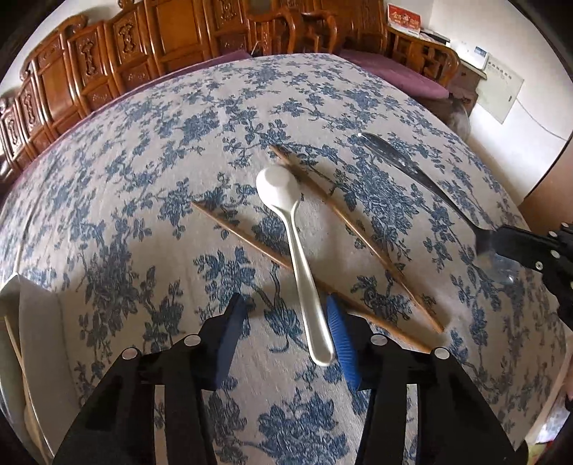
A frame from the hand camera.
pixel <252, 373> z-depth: 0.108 m.
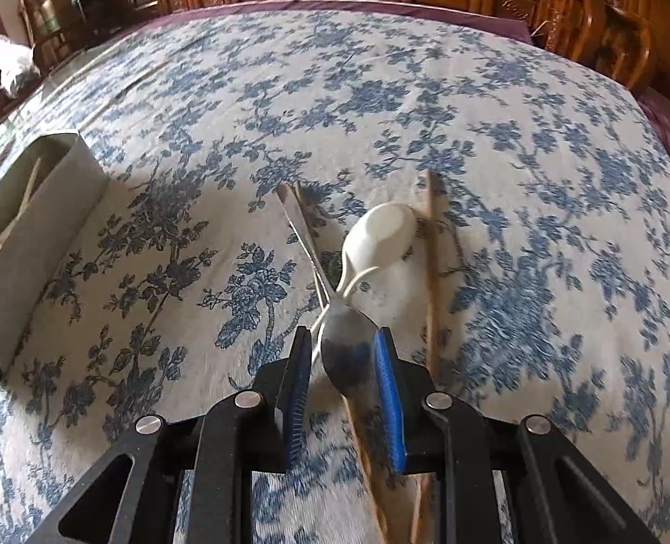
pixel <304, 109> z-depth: 0.250 m.
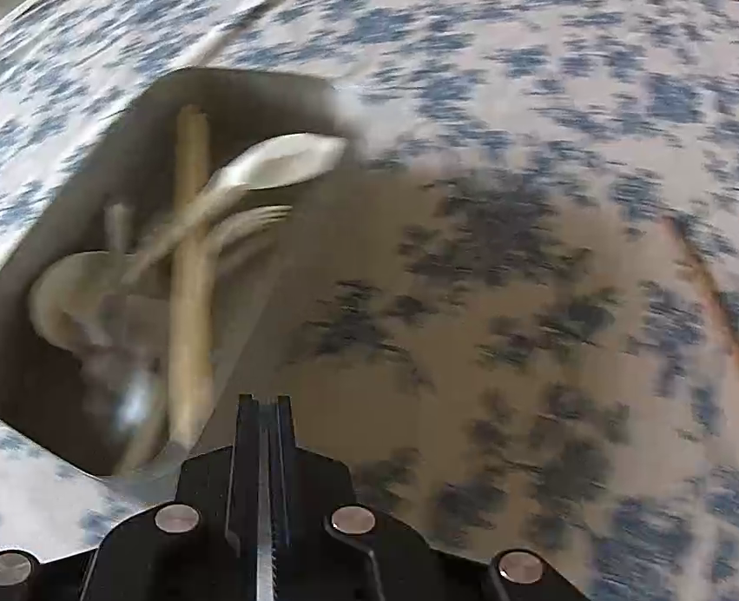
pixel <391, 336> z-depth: 0.233 m.
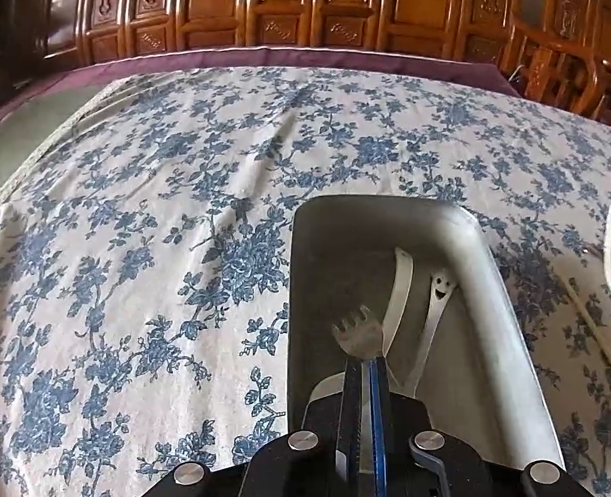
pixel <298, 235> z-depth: 0.231 m.
